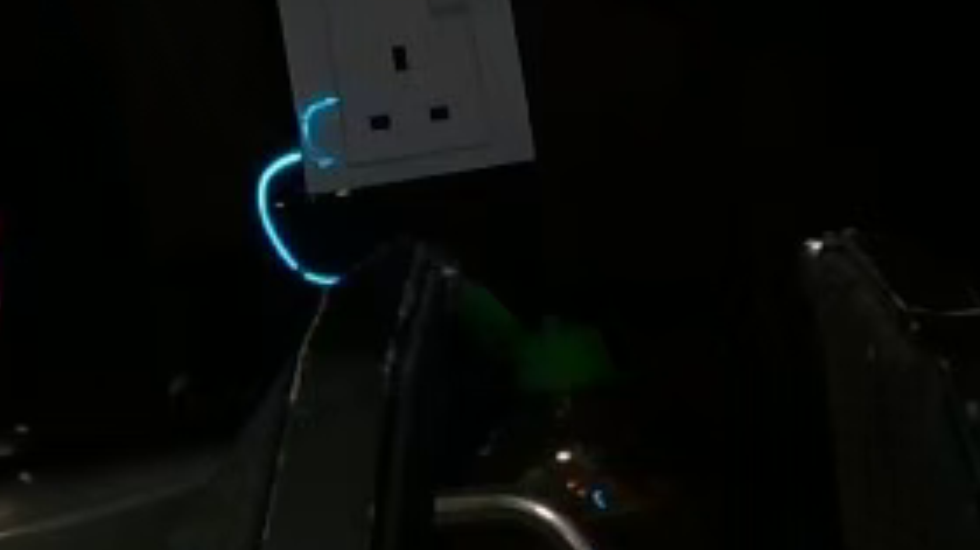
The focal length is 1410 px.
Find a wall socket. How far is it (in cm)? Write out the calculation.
Location: (397, 36)
Opposite edges: (293, 80), (515, 47)
Size in pixels = √((515 - 293)² + (80 - 47)²) = 224 px
True size ≈ 8.2 cm
Distance = focal length × true size / size in pixels = 1410 × 8.2 / 224 = 51.6 cm
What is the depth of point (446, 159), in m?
0.52
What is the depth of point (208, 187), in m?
0.51
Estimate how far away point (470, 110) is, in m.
0.52
